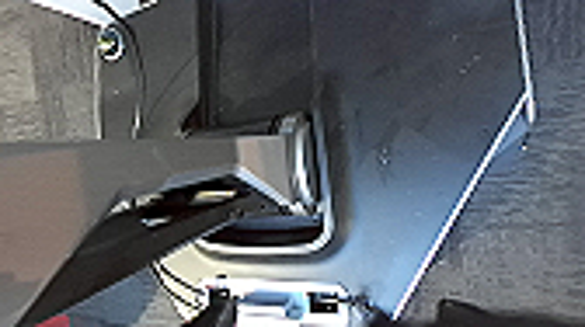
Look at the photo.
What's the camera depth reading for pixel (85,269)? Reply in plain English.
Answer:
13.9 cm.
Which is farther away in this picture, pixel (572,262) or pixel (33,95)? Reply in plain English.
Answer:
Pixel (33,95) sits farther back.
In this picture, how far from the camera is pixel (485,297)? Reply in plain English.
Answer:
63.5 cm from the camera.
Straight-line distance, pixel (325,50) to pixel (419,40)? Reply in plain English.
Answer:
Roughly 11.6 cm.
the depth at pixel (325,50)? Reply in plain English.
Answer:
Around 40.7 cm.
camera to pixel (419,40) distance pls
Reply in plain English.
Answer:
Maybe 36.5 cm.
